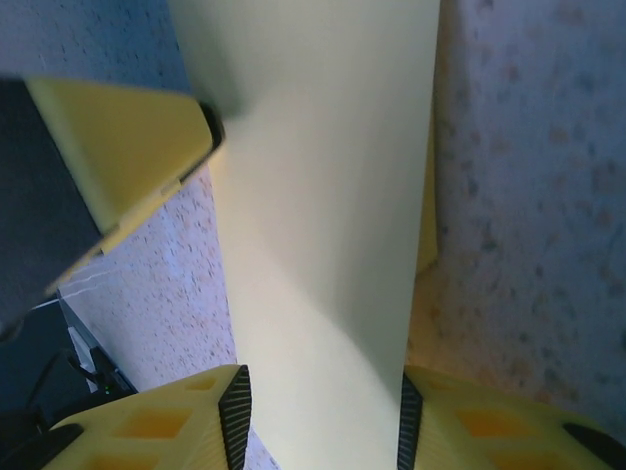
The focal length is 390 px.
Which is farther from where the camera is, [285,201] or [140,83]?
[140,83]

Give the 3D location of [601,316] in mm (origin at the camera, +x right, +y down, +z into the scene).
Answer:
(49, 14, 65)

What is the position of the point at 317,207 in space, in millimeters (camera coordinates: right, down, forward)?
(1, -7, 107)

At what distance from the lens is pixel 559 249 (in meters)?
0.07

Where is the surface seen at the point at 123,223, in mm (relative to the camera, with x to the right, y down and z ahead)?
(-44, -3, 92)

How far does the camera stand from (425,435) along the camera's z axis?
0.06 metres

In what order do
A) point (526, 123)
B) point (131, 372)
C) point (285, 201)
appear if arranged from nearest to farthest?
1. point (526, 123)
2. point (285, 201)
3. point (131, 372)

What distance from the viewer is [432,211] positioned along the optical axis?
83mm

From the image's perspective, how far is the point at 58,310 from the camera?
25.67 inches

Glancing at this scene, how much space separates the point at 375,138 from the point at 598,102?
1.61 inches

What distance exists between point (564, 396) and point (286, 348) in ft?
0.30

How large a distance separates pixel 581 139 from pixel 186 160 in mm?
86

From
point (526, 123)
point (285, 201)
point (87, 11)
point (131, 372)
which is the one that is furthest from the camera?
point (131, 372)

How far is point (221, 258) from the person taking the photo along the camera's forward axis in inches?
6.38

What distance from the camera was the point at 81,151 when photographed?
0.08 metres

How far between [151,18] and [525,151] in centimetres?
14.1

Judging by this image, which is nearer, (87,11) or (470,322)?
(470,322)

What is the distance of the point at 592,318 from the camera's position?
66 mm

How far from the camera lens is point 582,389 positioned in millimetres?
71

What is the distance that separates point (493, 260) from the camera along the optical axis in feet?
0.25

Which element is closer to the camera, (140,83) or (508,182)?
(508,182)

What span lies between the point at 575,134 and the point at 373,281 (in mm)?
55

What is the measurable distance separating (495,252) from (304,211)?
0.05 m
